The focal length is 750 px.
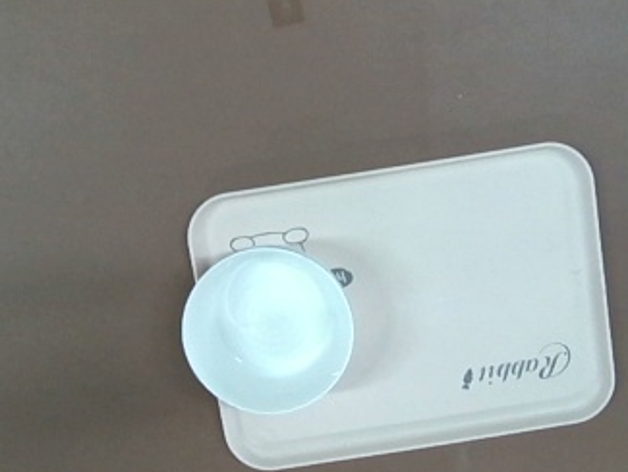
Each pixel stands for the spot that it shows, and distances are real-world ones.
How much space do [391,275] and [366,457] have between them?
14.7cm

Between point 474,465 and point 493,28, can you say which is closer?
point 493,28

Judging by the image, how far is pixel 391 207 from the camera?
1.845 ft

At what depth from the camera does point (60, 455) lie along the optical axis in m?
0.595

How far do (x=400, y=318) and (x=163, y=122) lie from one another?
232 millimetres

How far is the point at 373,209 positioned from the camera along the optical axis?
563mm

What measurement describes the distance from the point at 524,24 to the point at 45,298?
415 millimetres

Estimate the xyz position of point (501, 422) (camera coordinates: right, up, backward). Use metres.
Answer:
(0.147, -0.146, -0.585)

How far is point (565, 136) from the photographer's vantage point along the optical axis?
55.5 cm

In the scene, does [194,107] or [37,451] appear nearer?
[194,107]

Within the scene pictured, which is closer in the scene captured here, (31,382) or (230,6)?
(230,6)

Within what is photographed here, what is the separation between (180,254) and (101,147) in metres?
0.099

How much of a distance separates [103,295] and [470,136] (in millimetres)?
303

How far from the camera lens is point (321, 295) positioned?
0.548 meters

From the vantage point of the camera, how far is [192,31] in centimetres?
54.7

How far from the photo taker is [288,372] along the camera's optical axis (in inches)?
22.02

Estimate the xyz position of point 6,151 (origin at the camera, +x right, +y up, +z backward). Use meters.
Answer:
(-0.229, 0.063, -0.561)

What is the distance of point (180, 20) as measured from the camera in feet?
1.789

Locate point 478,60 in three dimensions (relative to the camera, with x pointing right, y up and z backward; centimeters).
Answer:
(12.1, 12.9, -54.7)

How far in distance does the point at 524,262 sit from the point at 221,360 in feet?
0.784

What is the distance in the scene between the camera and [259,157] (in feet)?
1.835
